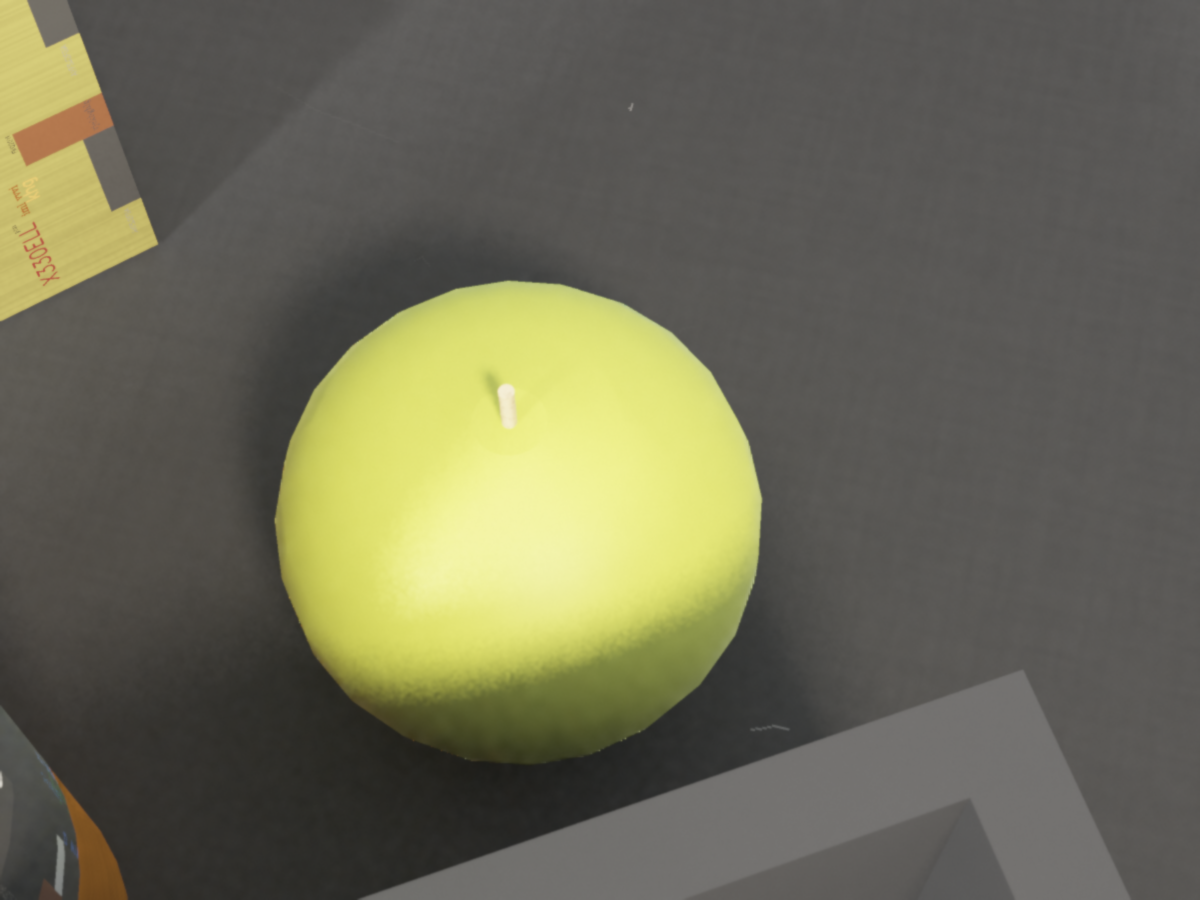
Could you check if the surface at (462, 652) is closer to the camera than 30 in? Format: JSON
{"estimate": true}
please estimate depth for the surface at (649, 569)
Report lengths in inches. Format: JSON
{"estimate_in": 13.1}
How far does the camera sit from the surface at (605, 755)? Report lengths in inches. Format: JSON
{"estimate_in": 15.3}
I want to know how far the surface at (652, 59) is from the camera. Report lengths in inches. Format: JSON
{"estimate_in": 18.0}
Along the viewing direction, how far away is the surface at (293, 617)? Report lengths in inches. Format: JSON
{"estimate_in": 15.8}
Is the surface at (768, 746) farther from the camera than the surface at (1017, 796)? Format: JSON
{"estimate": true}
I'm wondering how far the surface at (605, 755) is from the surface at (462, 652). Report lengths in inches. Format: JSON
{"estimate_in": 2.6}
